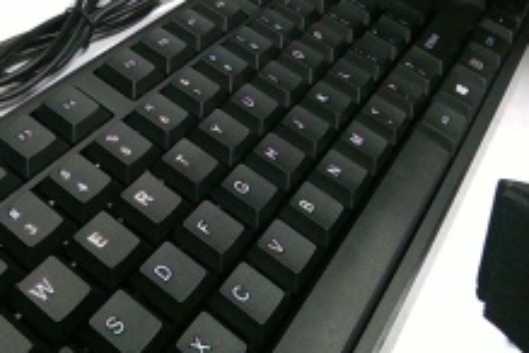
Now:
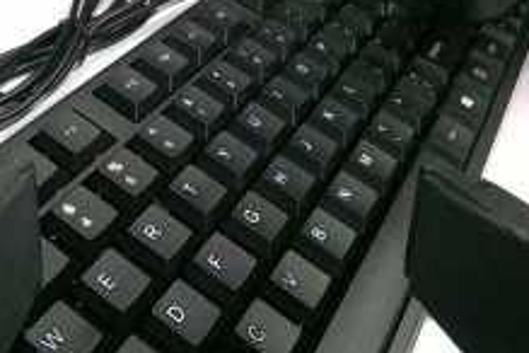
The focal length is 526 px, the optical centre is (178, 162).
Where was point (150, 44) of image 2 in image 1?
[151, 29]
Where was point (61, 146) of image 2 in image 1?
[61, 118]
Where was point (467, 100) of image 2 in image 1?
[462, 88]
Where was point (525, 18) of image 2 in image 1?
[525, 15]
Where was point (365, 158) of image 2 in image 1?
[357, 138]
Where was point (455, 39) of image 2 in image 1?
[453, 32]
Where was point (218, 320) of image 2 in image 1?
[204, 280]
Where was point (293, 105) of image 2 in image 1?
[287, 88]
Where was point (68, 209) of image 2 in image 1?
[65, 174]
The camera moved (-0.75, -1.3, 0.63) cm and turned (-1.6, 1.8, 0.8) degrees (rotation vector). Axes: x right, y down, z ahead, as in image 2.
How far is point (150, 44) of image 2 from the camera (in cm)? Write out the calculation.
Match in image 1: (151, 29)
Lens distortion: small
Corrected for the turn = (151, 29) rotated by (1.6, -1.8, -0.8) degrees = (132, 13)
Parallax in y = 13 - 44 = -31 px
Pixels from centre = 13 - 162 = -149 px
Depth = (focal length · move down - pixels from centre · move ahead) / parallax = (526 · (-1.3) - (-149) · 0.63) / (-31) = (-683.8 - (-93.87)) / (-31) = -589.93 / (-31) = 19.0 cm
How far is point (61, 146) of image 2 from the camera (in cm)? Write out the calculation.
Match in image 1: (61, 118)
Lens distortion: small
Corrected for the turn = (61, 118) rotated by (1.6, -1.8, -0.8) degrees = (42, 105)
Parallax in y = 105 - 146 = -41 px
Pixels from centre = 105 - 162 = -57 px
Depth = (focal length · move down - pixels from centre · move ahead) / parallax = (526 · (-1.3) - (-57) · 0.63) / (-41) = (-683.8 - (-35.91)) / (-41) = -647.89 / (-41) = 15.8 cm
